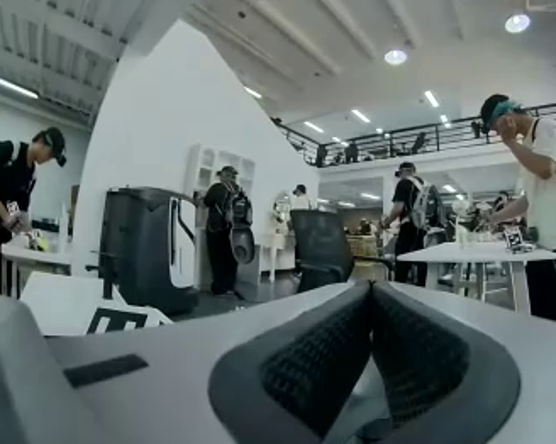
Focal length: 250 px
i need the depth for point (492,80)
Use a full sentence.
The distance between the camera and point (492,80) comes out to 3.60 m.
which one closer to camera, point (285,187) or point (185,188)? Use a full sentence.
Looking at point (285,187) and point (185,188), what sits nearer the lens is point (185,188).
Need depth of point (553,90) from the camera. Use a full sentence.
The distance between the lens and point (553,90) is 2.69 m.
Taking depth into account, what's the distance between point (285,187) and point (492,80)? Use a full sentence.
Going straight from point (285,187) to point (492,80) covers 5.11 m.
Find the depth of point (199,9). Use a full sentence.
Point (199,9) lies at roughly 4.98 m from the camera.
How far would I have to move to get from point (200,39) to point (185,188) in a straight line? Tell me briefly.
Straight-line distance, point (200,39) to point (185,188): 2.23 m.
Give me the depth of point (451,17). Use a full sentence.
Relative to the camera, point (451,17) sits at a depth of 3.52 m.
